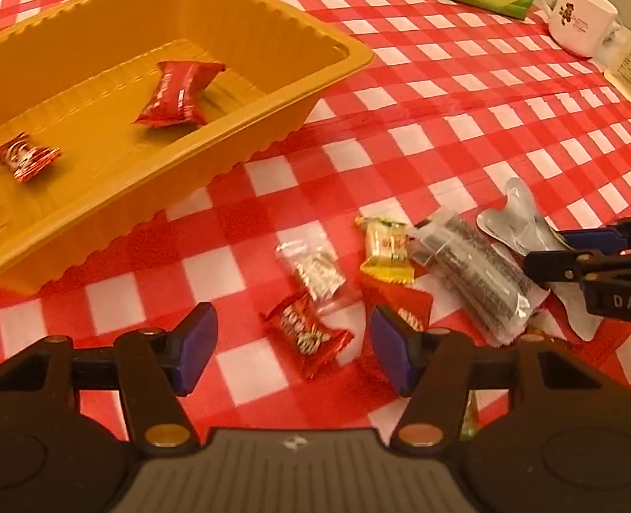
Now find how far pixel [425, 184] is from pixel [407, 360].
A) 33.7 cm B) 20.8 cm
B) 20.8 cm
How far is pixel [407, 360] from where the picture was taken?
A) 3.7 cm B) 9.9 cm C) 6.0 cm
B) 9.9 cm
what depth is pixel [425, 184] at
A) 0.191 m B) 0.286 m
B) 0.286 m
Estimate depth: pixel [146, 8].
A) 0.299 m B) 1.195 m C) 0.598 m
A) 0.299 m
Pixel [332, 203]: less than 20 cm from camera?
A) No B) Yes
A) No
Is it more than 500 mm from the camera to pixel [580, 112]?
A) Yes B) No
B) No
